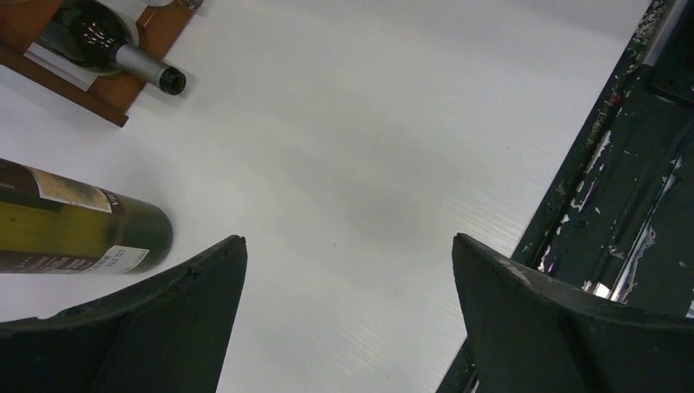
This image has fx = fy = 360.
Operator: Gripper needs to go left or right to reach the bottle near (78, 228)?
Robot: left
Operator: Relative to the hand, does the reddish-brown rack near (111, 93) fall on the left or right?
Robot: left
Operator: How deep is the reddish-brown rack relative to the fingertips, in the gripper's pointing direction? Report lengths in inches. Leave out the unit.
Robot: 9.9
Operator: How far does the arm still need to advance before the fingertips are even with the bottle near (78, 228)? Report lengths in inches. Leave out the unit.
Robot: 2.5
